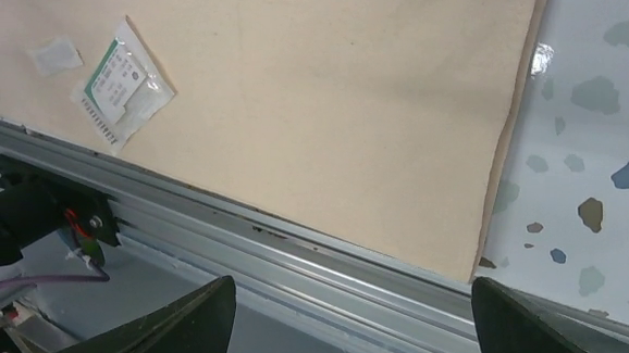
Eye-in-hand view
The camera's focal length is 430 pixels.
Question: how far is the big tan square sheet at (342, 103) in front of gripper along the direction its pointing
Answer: 125 millimetres

